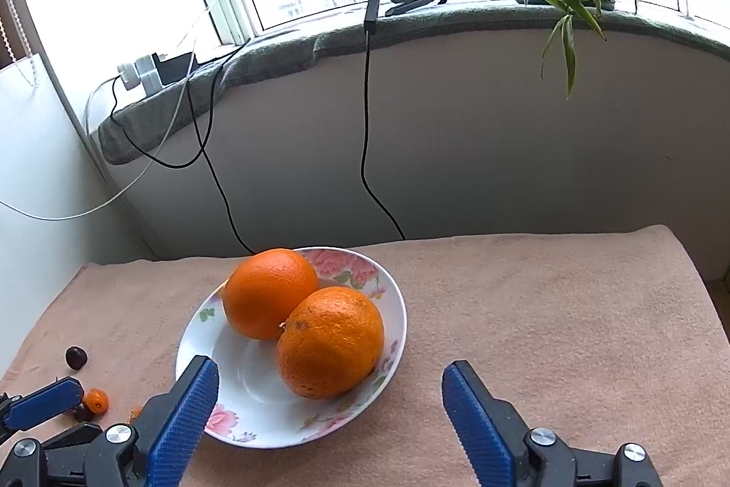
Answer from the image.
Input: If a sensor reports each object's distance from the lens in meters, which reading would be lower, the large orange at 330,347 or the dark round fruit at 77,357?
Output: the large orange
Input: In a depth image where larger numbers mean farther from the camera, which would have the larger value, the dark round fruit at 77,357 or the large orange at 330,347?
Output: the dark round fruit
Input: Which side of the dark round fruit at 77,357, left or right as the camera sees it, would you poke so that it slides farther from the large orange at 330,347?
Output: right
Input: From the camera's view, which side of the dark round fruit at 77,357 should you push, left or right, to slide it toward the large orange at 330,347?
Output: left
